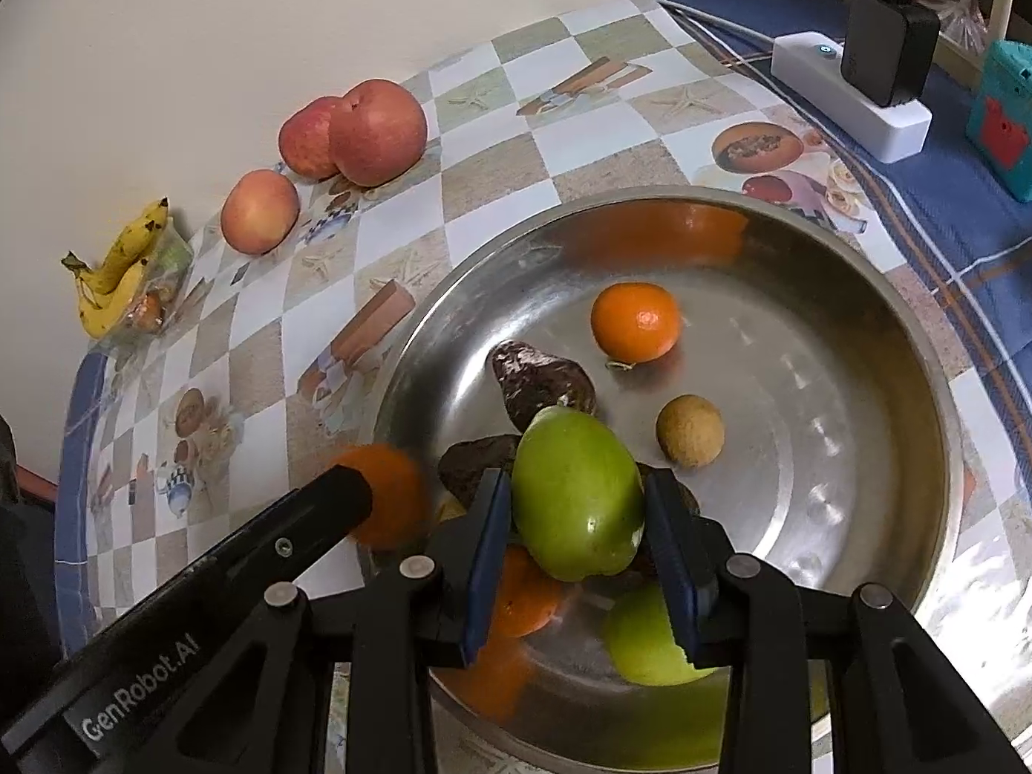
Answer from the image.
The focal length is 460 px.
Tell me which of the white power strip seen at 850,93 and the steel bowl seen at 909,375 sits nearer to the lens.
The steel bowl
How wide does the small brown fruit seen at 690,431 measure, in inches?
Around 1.0 in
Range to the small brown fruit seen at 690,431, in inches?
Around 6.2 in
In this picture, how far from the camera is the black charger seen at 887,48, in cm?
Around 15.3 cm
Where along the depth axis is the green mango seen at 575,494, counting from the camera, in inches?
Around 4.5 in
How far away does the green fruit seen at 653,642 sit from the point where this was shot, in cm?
Around 11.6 cm
